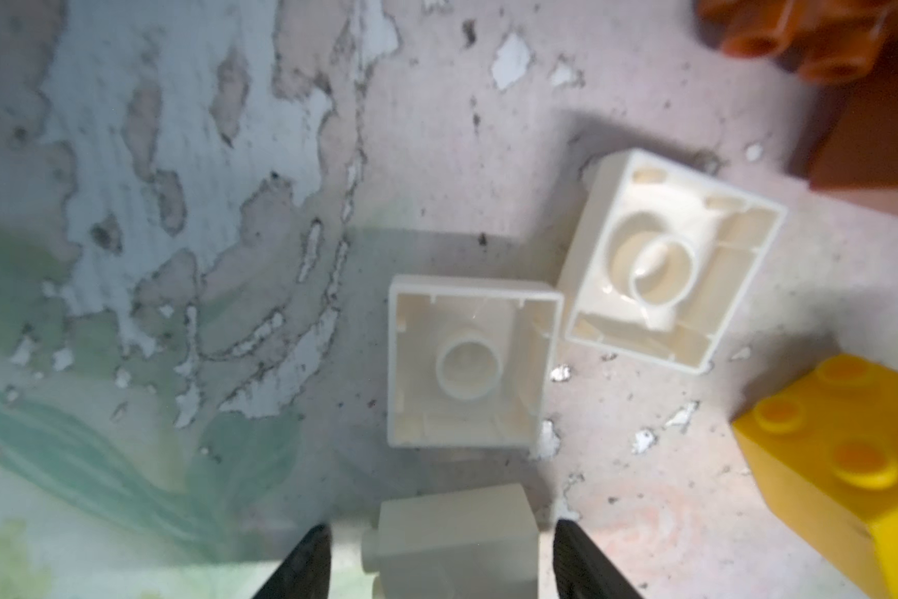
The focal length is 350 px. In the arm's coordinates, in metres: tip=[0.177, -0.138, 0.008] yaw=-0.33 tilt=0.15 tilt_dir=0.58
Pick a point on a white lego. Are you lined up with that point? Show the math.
White lego: pixel (452, 556)
Where the gripper would land: (439, 534)
Error right in the image ≈ 0.002 m
Error up in the image ≈ 0.008 m (as if seen from straight overhead; perspective puts the point's pixel below the landing spot)
Image right, in the arm's axes = (cos(yaw), sin(yaw)) = (cos(-0.33), sin(-0.33)) = (0.946, -0.324)
Image up, in the arm's axes = (-sin(yaw), cos(yaw)) = (0.324, 0.946)
Move = error right × image right + error up × image up = 0.002 × (0.946, -0.324) + 0.008 × (0.324, 0.946) = (0.004, 0.007) m
Goal = tip + move = (0.177, -0.138) + (0.004, 0.007) = (0.181, -0.131) m
Length of the move = √(0.004² + 0.007²) = 0.008 m
Lined up (within 0.02 m)? 0.008 < 0.02, so yes
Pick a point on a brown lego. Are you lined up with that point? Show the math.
Brown lego: pixel (840, 32)
Where the gripper would land: (439, 534)
Error right in the image ≈ 0.062 m
Error up in the image ≈ 0.103 m
Image right, in the arm's axes = (cos(yaw), sin(yaw)) = (cos(-0.33), sin(-0.33)) = (0.946, -0.324)
Image up, in the arm's axes = (-sin(yaw), cos(yaw)) = (0.324, 0.946)
Move = error right × image right + error up × image up = 0.062 × (0.946, -0.324) + 0.103 × (0.324, 0.946) = (0.092, 0.077) m
Goal = tip + move = (0.177, -0.138) + (0.092, 0.077) = (0.269, -0.061) m
Length of the move = √(0.092² + 0.077²) = 0.120 m
Lined up (within 0.02 m)? 0.120 ≥ 0.02, so no
